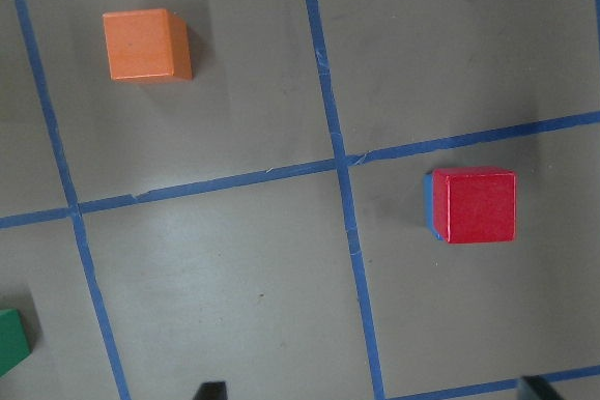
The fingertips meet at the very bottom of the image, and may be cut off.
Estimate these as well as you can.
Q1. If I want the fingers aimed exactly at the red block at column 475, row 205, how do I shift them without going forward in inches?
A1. Move the gripper 3.4 inches to the right and 2.0 inches up.

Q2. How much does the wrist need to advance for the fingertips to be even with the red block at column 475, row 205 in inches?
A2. 7.0 inches from the fingertips.

